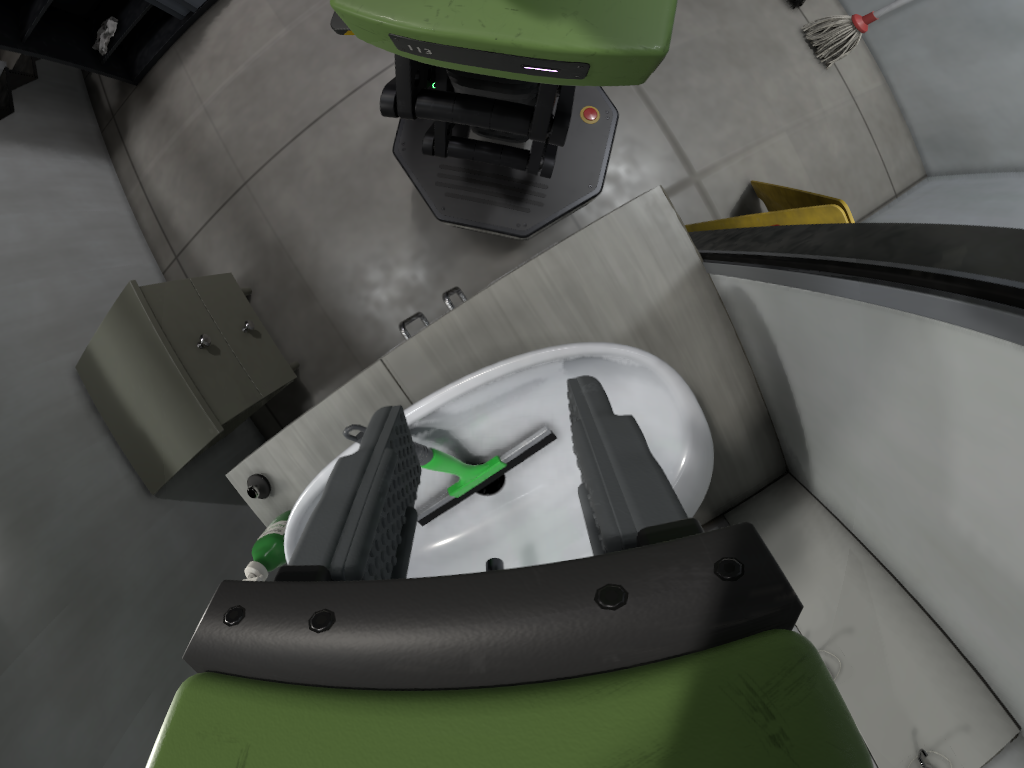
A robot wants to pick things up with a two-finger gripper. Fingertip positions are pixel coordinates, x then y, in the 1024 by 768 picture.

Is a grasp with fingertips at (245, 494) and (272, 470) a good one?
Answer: Yes

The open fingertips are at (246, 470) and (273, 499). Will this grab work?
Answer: Yes

